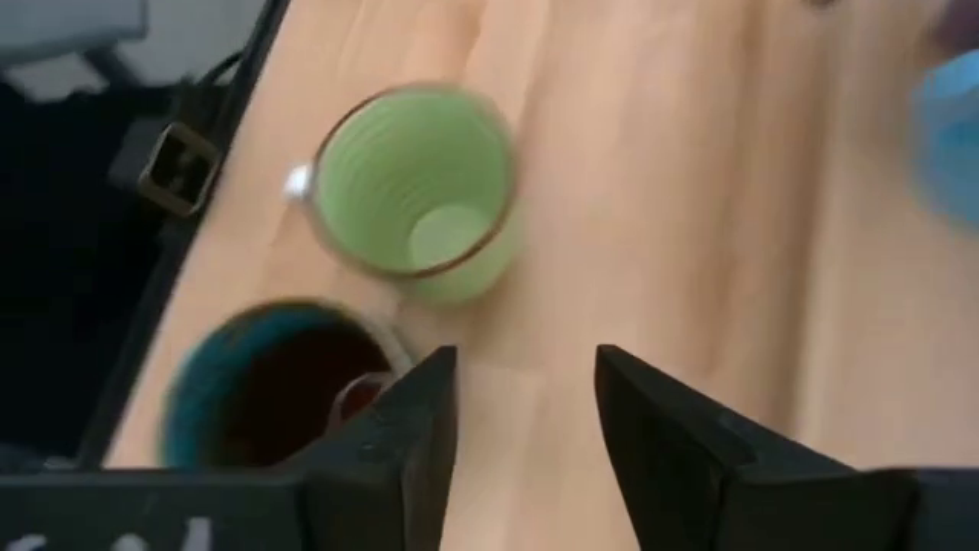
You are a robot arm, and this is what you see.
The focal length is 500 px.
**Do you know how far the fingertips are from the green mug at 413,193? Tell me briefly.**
roughly 19.3 cm

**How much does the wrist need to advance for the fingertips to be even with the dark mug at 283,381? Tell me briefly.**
The dark mug at 283,381: 10.8 cm.

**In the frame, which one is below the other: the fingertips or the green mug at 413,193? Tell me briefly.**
The fingertips appear below the green mug at 413,193 in the frame.

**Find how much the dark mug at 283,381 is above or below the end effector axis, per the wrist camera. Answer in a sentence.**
You need 7.4 cm down.

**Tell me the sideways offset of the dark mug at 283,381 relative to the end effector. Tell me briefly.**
Best guess: 10.7 cm to the left.

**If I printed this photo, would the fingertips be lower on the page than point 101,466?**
No.

